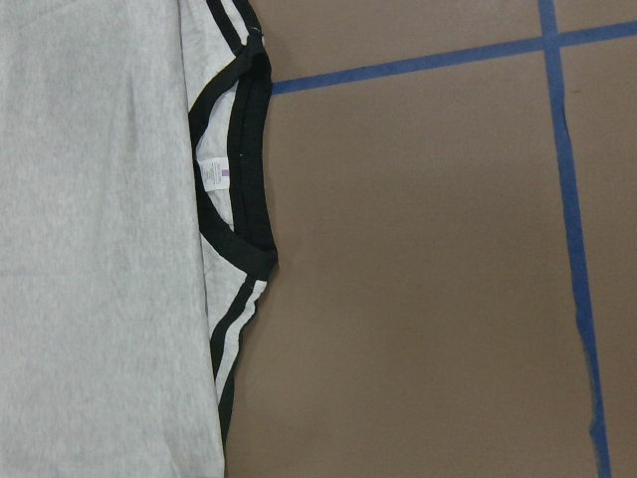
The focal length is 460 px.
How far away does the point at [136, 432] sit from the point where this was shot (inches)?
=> 13.8 inches.
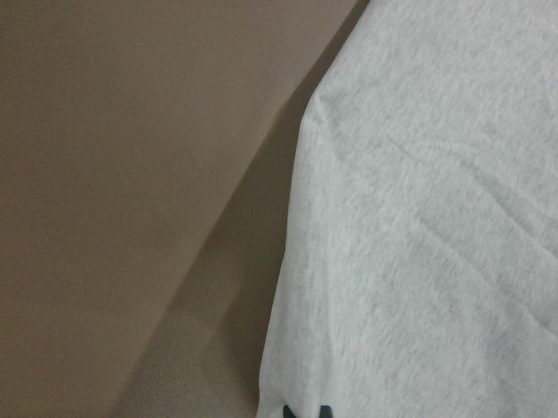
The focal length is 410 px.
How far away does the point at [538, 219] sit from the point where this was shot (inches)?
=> 10.3 inches.
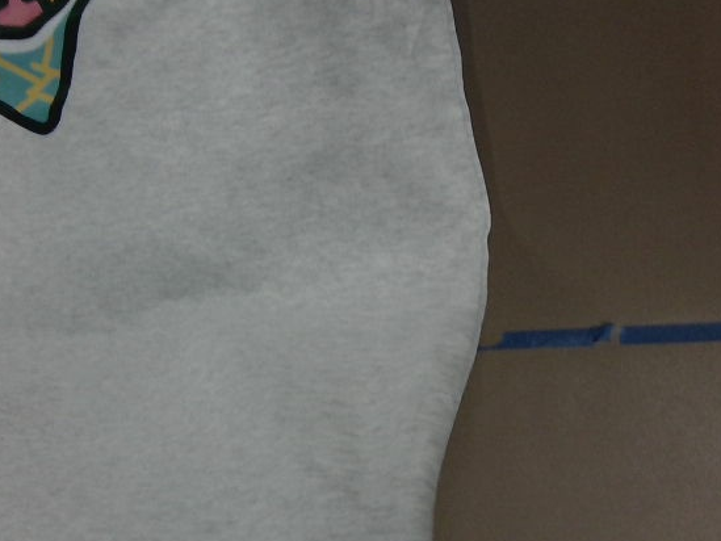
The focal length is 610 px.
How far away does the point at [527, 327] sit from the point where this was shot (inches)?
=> 12.0 inches.
